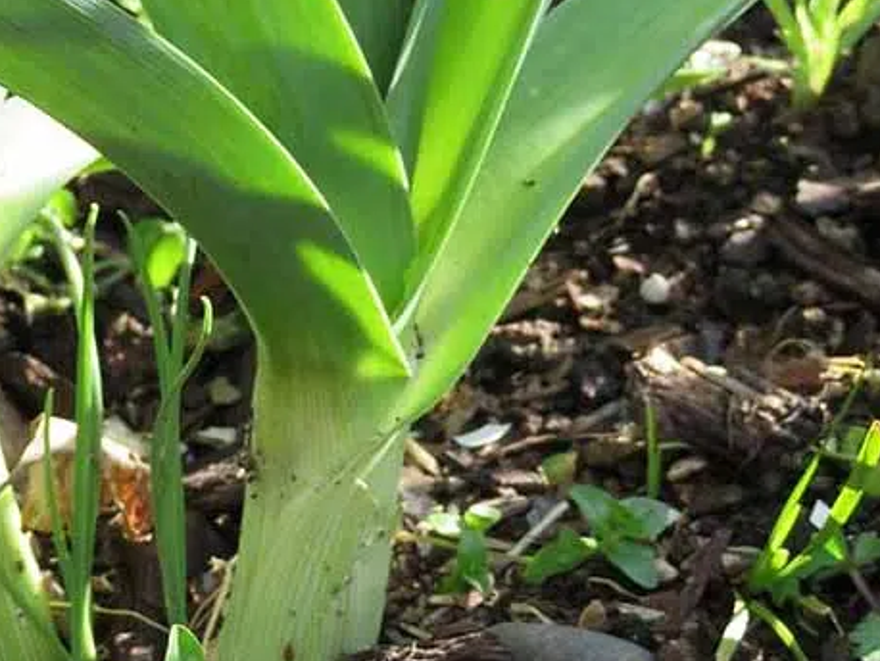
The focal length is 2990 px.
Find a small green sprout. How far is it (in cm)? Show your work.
Pixel: (608, 537)
Endpoints: (527, 563), (679, 517)
Span in pixels = √((679 − 527)² + (563 − 517)²) = 159 px
True span ≈ 3.9 cm
Distance from the camera = focal length × true span ÷ span in pixels = 2990 × 3.9 ÷ 159 = 73.3 cm
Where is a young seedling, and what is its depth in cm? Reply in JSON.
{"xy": [85, 460], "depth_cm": 68.6}
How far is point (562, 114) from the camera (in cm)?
66.4
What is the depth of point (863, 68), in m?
0.91
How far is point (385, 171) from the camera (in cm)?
62.7
